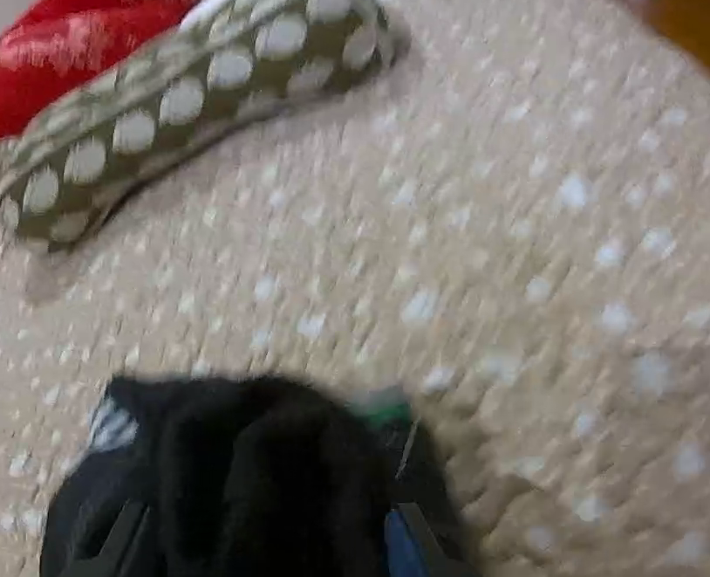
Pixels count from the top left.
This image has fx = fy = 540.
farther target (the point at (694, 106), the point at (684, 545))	the point at (694, 106)
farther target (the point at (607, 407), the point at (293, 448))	the point at (607, 407)
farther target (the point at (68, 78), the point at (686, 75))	the point at (68, 78)
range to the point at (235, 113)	44.1 centimetres
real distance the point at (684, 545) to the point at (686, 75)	30.2 centimetres
